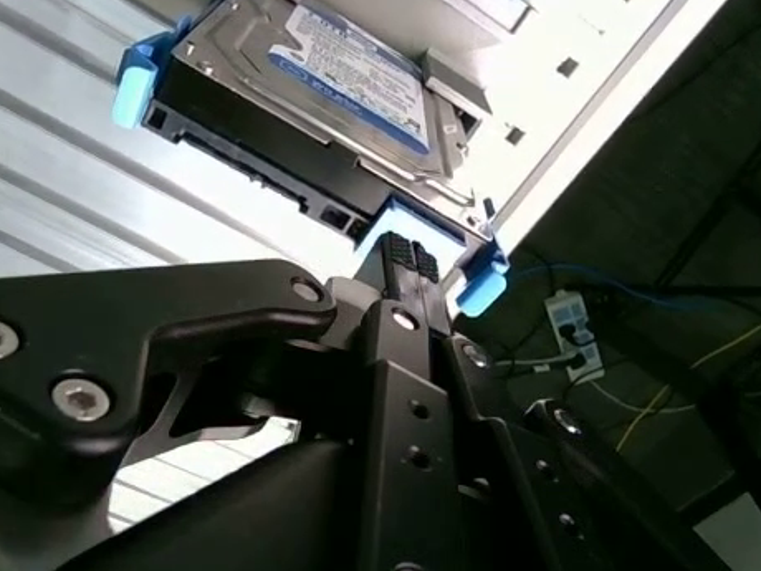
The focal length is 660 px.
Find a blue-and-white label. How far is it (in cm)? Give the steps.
Location: (336, 60)
Edges: (286, 28), (424, 113)
Apparent span = sqrt((424 - 286)^2 + (113 - 28)^2) = 162 px
True span: about 5.8 cm
Distance from the camera = focal length * true span / apparent span = 660 * 5.8 / 162 = 23.6 cm
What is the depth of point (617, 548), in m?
0.103
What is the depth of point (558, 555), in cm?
7.8
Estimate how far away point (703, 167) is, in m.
1.171
